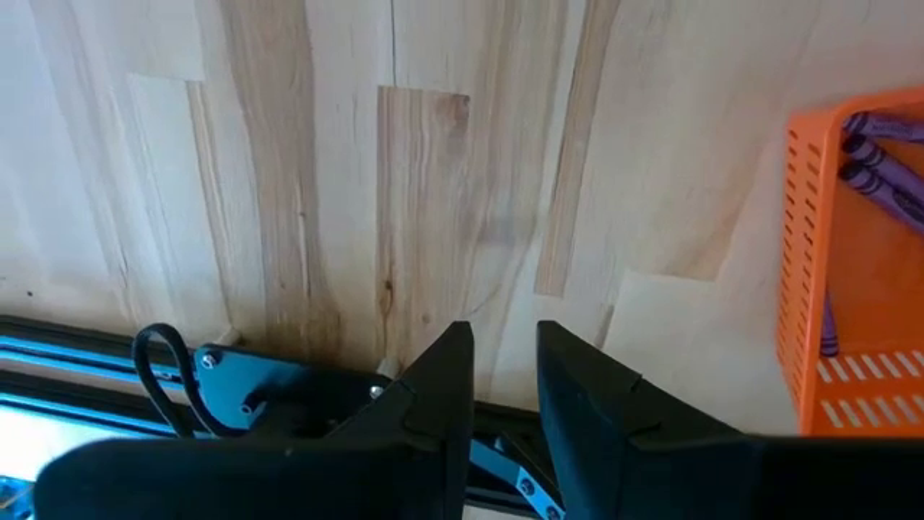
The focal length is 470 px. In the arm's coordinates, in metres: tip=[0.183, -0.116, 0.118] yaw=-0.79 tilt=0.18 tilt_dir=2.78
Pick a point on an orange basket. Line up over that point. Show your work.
Orange basket: pixel (852, 250)
Going straight down, the gripper lands at: (531, 193)
Error right in the picture ≈ 0.149 m
Error up in the picture ≈ -0.021 m
Picture right, in the arm's axes = (cos(yaw), sin(yaw)) = (cos(-0.79), sin(-0.79)) = (0.704, -0.710)
Picture up, in the arm's axes = (-sin(yaw), cos(yaw)) = (0.710, 0.704)
Move = error right × picture right + error up × picture up = 0.149 × (0.704, -0.710) + (-0.021) × (0.710, 0.704) = (0.090, -0.121) m
Goal = tip + move = (0.183, -0.116) + (0.090, -0.121) = (0.273, -0.237) m
Length of the move = √(0.090² + (-0.121)²) = 0.151 m
Lined up before the move (within 0.02 m)? 0.151 ≥ 0.02, so no
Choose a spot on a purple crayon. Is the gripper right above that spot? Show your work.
Purple crayon: pixel (877, 124)
Going straight down, the gripper lands at: (531, 193)
Error right in the picture ≈ 0.136 m
Error up in the picture ≈ 0.037 m
Picture right, in the arm's axes = (cos(yaw), sin(yaw)) = (cos(-0.79), sin(-0.79)) = (0.704, -0.710)
Picture up, in the arm's axes = (-sin(yaw), cos(yaw)) = (0.710, 0.704)
Move = error right × picture right + error up × picture up = 0.136 × (0.704, -0.710) + 0.037 × (0.710, 0.704) = (0.122, -0.071) m
Goal = tip + move = (0.183, -0.116) + (0.122, -0.071) = (0.305, -0.187) m
Length of the move = √(0.122² + (-0.071)²) = 0.141 m
Lined up (within 0.02 m)? 0.141 ≥ 0.02, so no
